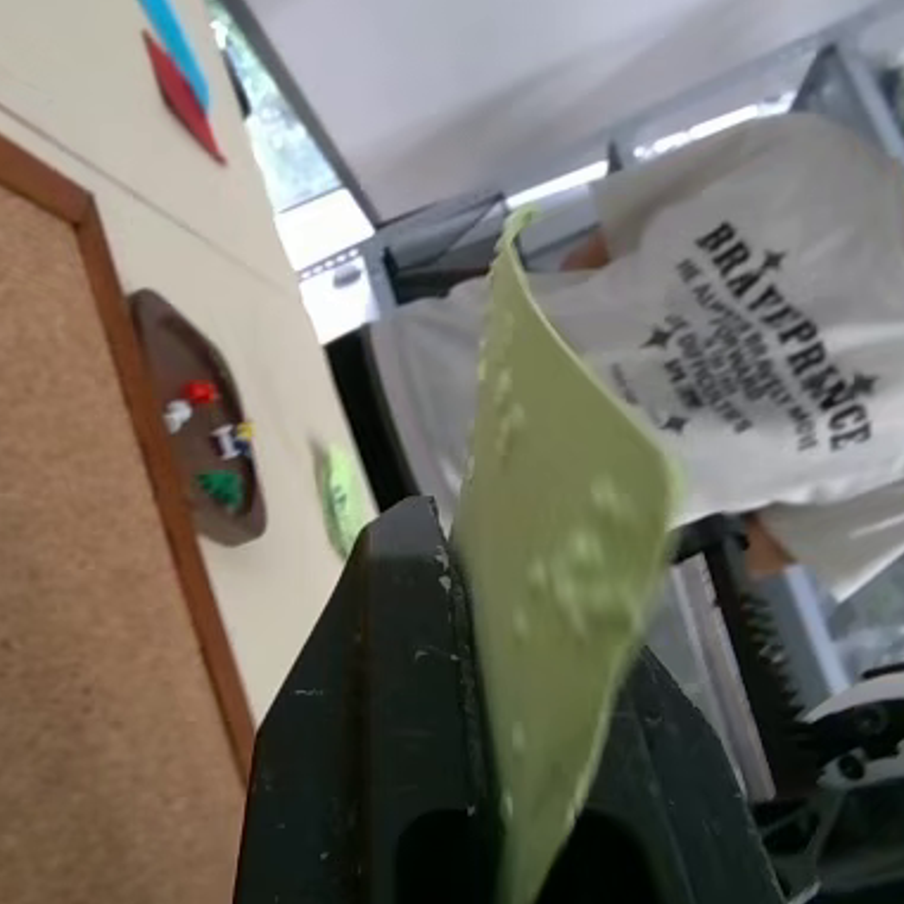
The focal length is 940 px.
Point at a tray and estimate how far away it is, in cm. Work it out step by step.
Location: (176, 338)
Edges: (163, 297), (245, 542)
Span in the image = √((245 − 163)² + (542 − 297)²) = 258 px
True span ≈ 9.9 cm
Depth = focal length × true span / span in the image = 940 × 9.9 / 258 = 36.1 cm
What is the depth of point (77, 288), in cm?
29.2
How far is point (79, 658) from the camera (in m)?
0.219
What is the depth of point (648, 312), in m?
0.986
